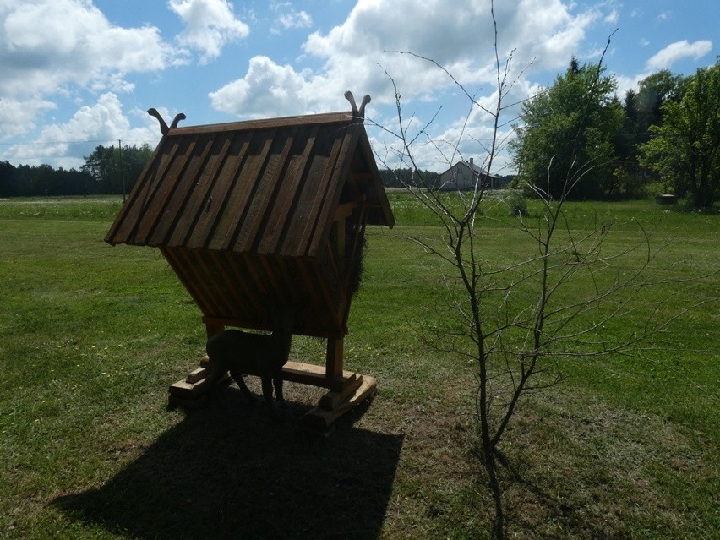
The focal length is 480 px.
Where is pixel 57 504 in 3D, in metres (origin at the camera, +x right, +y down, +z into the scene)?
(-2.45, 1.90, 3.87)

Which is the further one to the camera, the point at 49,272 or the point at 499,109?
the point at 49,272

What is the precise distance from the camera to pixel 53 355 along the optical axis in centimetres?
695

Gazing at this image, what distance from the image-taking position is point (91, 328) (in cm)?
822

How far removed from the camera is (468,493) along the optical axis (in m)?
3.93

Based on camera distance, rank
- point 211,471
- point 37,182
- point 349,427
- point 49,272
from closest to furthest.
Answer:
point 211,471 < point 349,427 < point 49,272 < point 37,182

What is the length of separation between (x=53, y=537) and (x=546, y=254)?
13.9ft

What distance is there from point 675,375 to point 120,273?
12.5 metres

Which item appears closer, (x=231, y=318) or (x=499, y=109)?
(x=499, y=109)

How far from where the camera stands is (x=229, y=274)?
15.5 feet

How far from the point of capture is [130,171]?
65.4 metres

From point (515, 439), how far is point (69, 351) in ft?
20.8

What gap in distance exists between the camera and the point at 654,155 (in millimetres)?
36156

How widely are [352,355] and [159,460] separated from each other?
10.4 feet

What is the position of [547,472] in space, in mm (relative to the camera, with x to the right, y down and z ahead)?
(1644, 1781, 4191)

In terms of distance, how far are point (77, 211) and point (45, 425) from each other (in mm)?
29731

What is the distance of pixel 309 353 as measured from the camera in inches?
280

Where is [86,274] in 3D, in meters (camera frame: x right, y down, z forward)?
(-7.30, 0.11, 12.73)

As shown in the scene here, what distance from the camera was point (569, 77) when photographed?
37875 mm

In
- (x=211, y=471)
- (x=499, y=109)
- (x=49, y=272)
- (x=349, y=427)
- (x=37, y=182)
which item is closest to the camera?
(x=499, y=109)

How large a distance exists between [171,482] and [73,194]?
251 feet

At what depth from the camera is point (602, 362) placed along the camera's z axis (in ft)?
21.8

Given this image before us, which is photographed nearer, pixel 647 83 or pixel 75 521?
pixel 75 521
